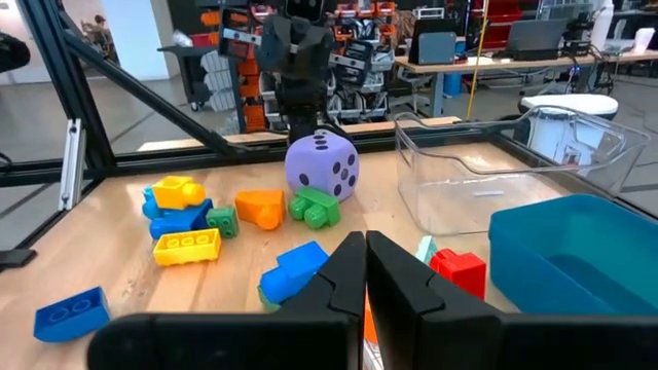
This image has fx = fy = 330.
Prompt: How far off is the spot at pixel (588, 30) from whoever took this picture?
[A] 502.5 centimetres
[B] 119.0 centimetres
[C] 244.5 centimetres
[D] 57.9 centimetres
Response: C

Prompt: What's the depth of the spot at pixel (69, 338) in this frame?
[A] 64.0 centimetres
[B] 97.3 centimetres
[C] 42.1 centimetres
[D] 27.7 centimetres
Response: D

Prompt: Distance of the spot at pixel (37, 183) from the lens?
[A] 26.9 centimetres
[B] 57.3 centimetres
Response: B

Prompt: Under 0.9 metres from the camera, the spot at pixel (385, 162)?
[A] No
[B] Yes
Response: B

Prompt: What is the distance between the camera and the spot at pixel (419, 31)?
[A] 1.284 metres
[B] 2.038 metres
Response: B

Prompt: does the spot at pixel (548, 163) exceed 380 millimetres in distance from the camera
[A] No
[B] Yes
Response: B

